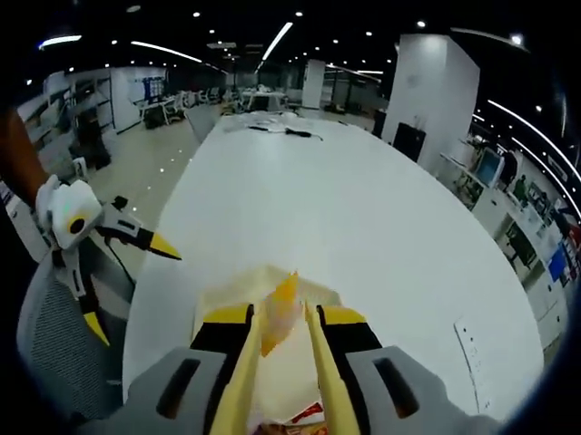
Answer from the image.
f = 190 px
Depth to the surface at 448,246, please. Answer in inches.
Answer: 15.9 in.
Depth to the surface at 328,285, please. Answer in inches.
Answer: 12.0 in.
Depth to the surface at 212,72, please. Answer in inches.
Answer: 171.1 in.
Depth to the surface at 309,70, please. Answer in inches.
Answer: 179.2 in.
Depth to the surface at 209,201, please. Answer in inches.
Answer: 17.5 in.
